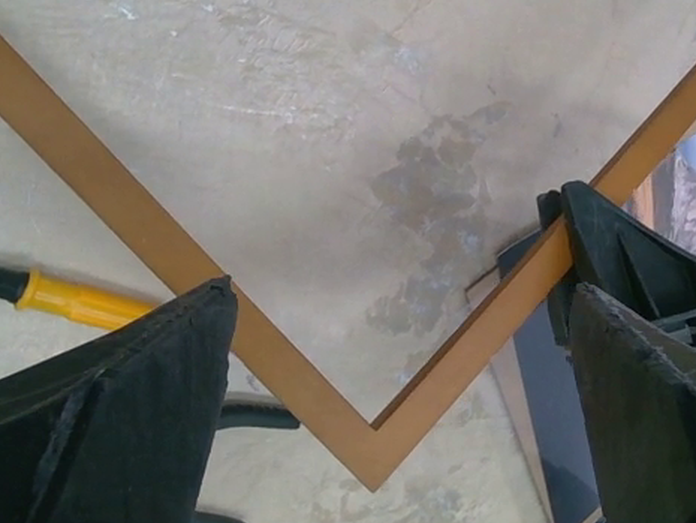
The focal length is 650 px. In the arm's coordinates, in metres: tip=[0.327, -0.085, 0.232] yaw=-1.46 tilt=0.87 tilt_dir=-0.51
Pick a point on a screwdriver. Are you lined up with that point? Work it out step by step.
Screwdriver: at (90, 306)
Where the gripper would land if lowered straight down: (172, 176)
Offset right in the picture ≈ -0.043 m
Offset up in the picture ≈ -0.057 m
Picture right, in the arm's axes = (cos(yaw), sin(yaw)) = (cos(-1.46), sin(-1.46)) = (0.111, -0.994)
Picture up, in the arm's axes = (-sin(yaw), cos(yaw)) = (0.994, 0.111)
Move = offset right · picture right + offset up · picture up = -0.043 · (0.111, -0.994) + (-0.057) · (0.994, 0.111) = (-0.061, 0.036) m
Goal = tip + move = (0.327, -0.085) + (-0.061, 0.036) = (0.266, -0.049) m
Distance to move = √((-0.061)² + 0.036²) = 0.071 m
Lined up (within 0.02 m)? 0.071 ≥ 0.02, so no
